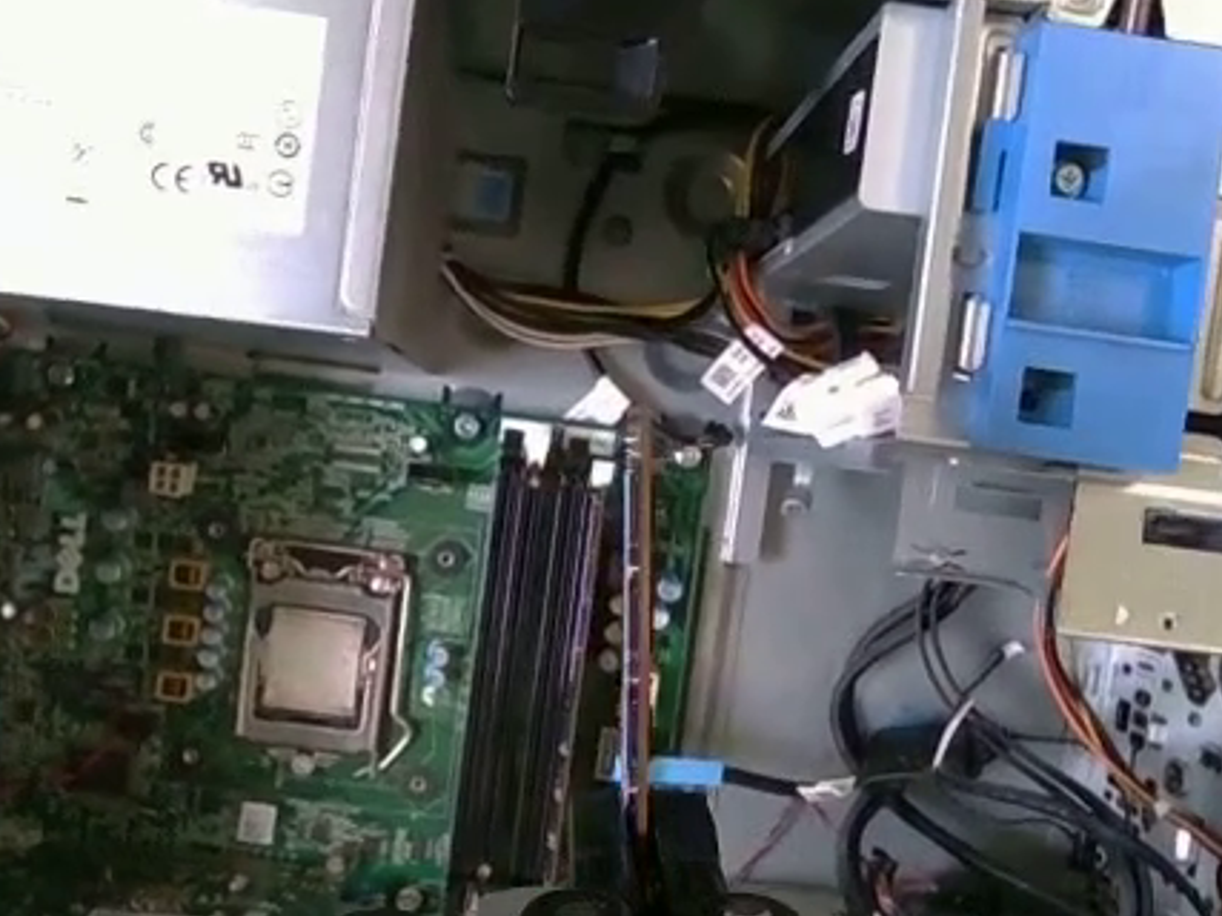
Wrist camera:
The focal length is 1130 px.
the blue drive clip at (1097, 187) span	81 millimeters
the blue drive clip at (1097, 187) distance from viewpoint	215 millimeters
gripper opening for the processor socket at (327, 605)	51 millimeters
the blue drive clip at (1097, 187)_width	43 millimeters
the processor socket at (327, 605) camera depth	364 millimeters
